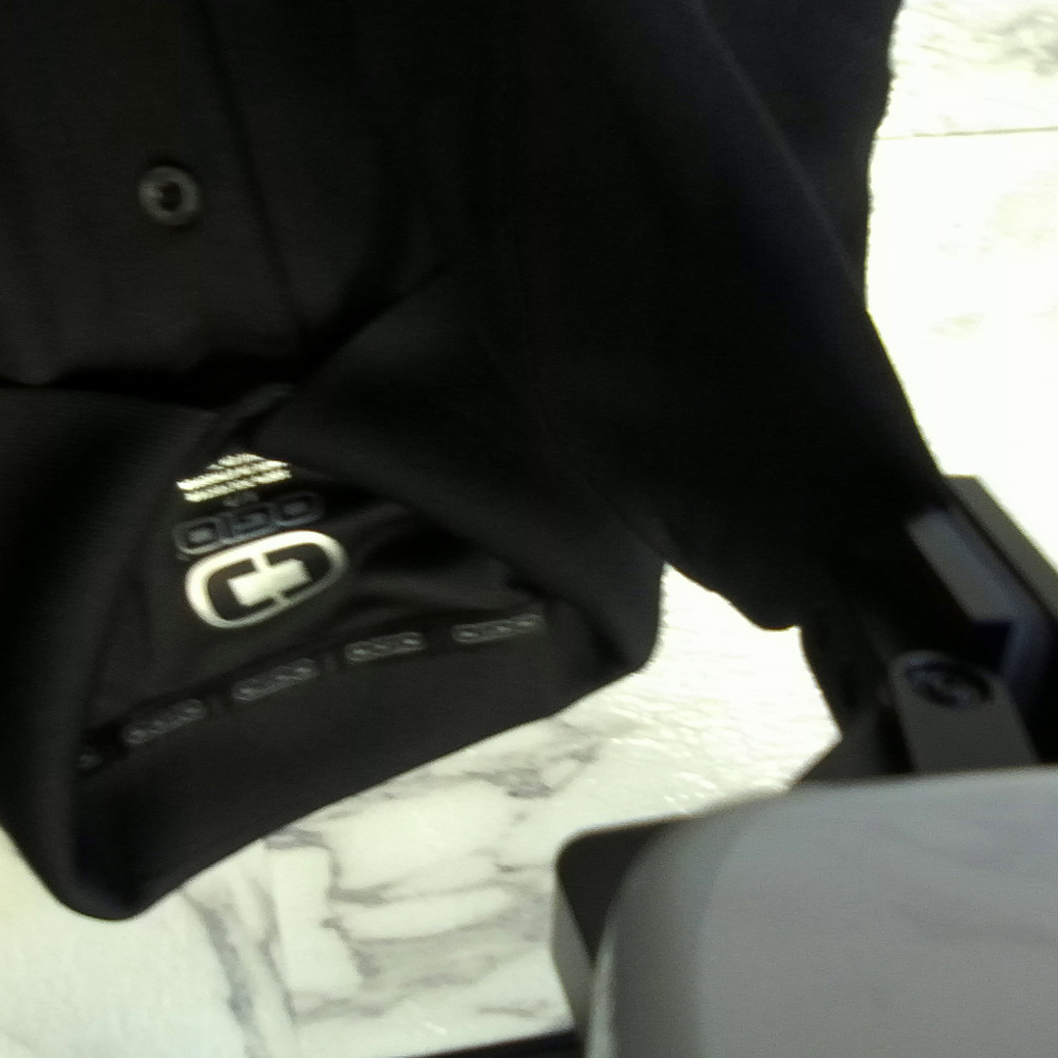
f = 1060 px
(1) Report the depth value at the black cloth. I need it in centimeters. Format: JSON
Solution: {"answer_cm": 23.4}
(2) What's the physical length of the white logo at pixel x=249, y=582, in centimeters? Format: JSON
Solution: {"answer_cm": 4.0}
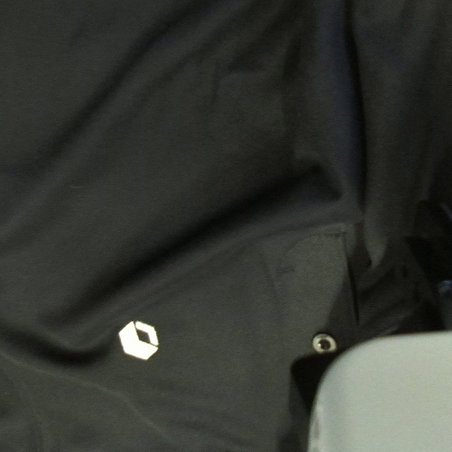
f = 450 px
(3) Report the depth value at the small logo. I need it in centimeters. Format: JSON
Solution: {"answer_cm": 23.8}
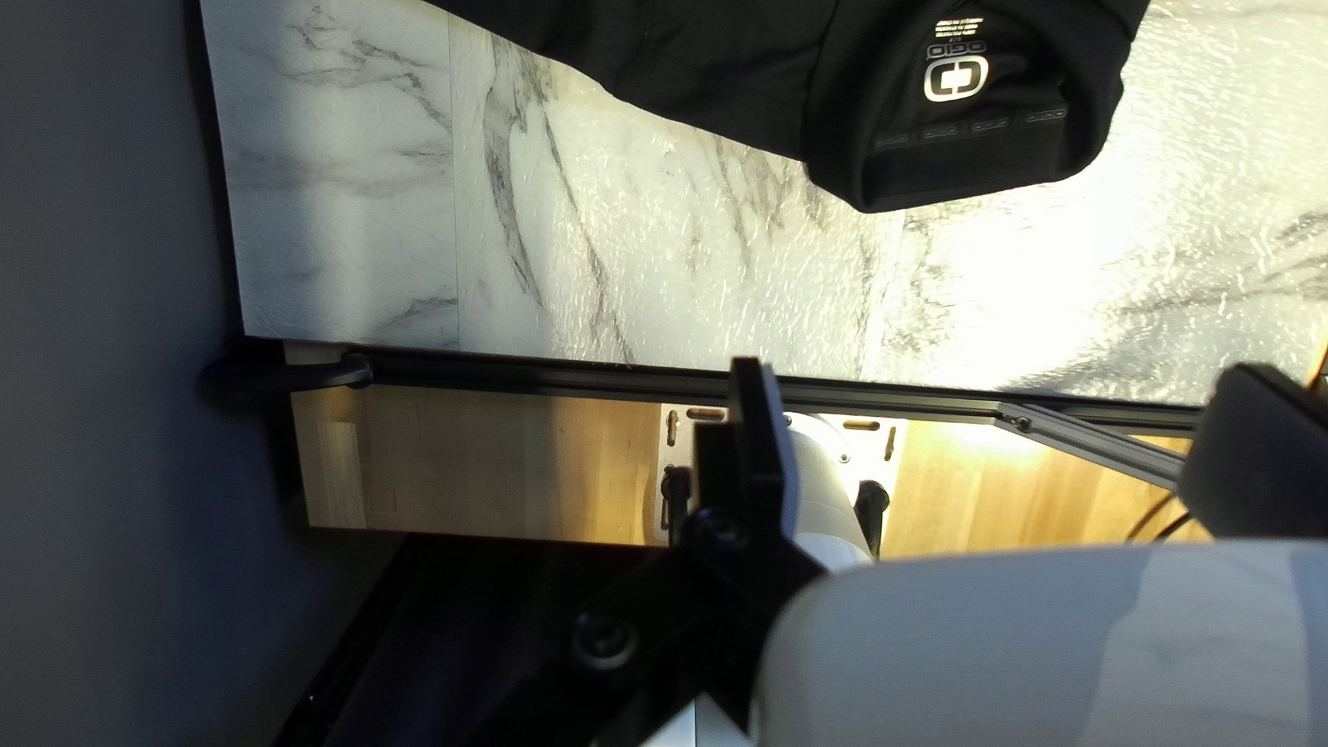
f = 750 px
(4) Report the depth value at the wooden board at pixel x=426, y=460. I need it in centimeters. Format: JSON
Solution: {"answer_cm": 59.5}
